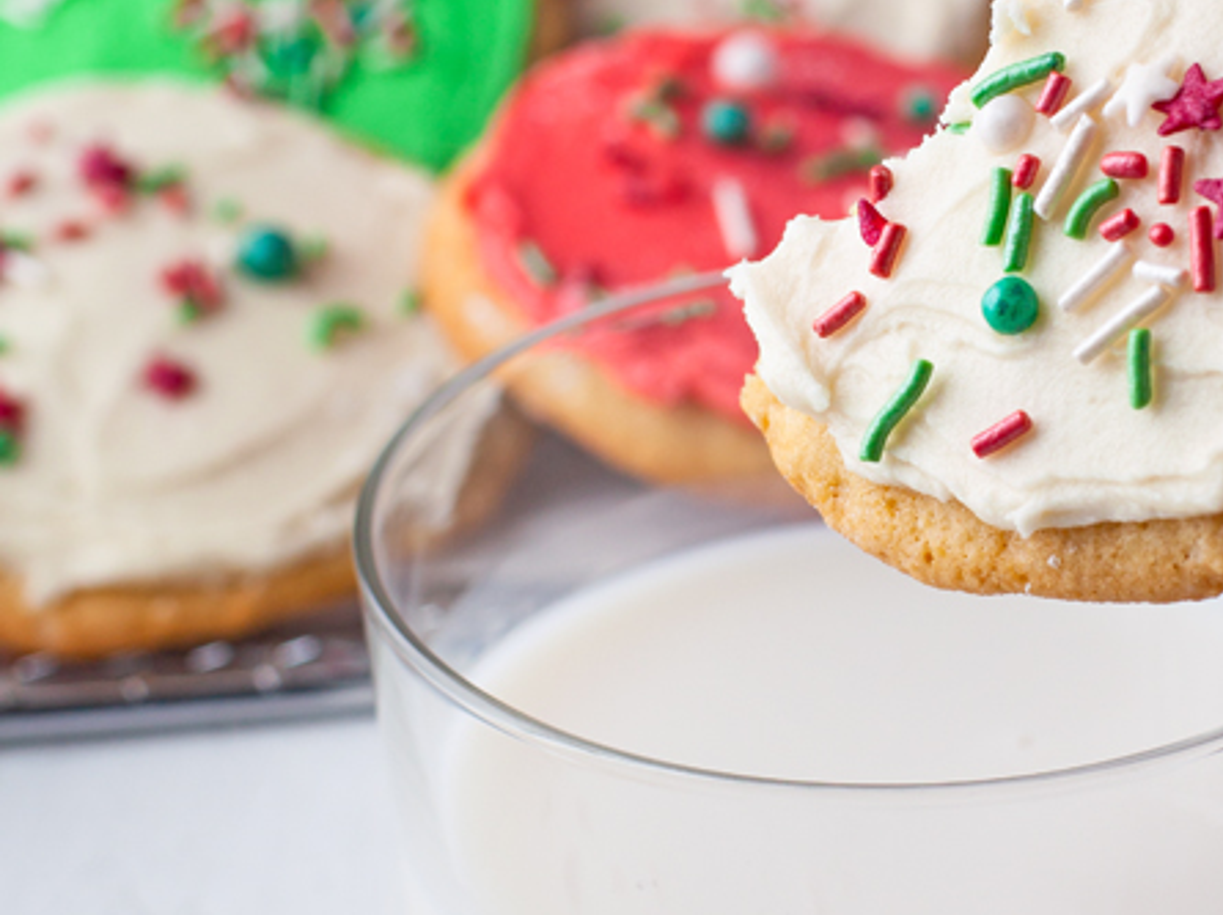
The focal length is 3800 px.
Let me check the distance from the glass rim at (x=806, y=784) to the red frosted cookie at (x=663, y=215).
a: 140 mm
b: 87 mm
a: 140 mm
the clear drinking glass at (x=872, y=905) or the red frosted cookie at (x=663, y=215) nearer to camera
a: the red frosted cookie
b: the clear drinking glass
b: the clear drinking glass
